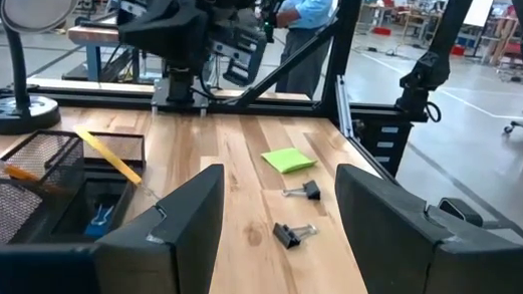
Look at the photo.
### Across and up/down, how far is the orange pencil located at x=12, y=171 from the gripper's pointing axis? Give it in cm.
left by 23.0; down by 8.3

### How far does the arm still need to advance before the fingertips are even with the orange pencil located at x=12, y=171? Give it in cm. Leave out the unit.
15.9

